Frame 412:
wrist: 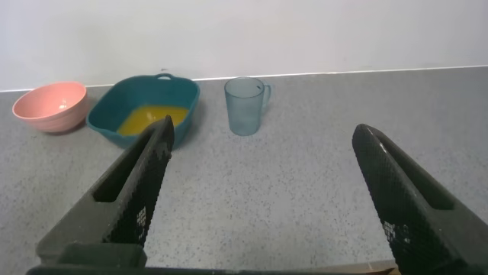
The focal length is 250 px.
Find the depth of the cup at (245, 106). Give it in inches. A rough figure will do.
20
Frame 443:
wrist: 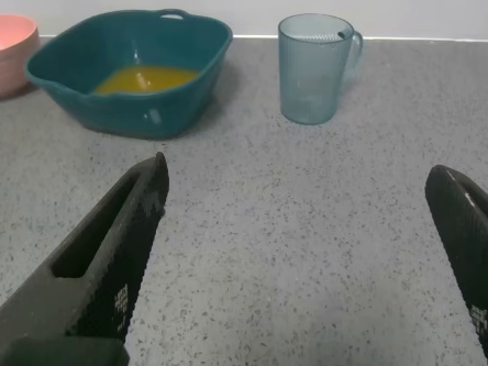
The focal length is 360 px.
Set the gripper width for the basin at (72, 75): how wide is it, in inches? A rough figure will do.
8
